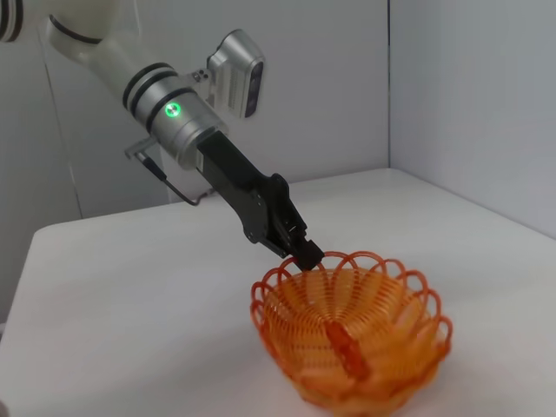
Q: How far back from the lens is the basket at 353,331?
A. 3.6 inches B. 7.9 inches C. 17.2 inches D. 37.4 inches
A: C
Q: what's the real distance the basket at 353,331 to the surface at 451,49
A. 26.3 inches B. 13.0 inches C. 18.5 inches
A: C
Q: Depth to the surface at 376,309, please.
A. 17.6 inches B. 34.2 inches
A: A
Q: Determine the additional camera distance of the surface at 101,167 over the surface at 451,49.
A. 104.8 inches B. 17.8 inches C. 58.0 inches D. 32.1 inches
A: B
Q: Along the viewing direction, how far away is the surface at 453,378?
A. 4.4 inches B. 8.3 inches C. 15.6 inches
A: C
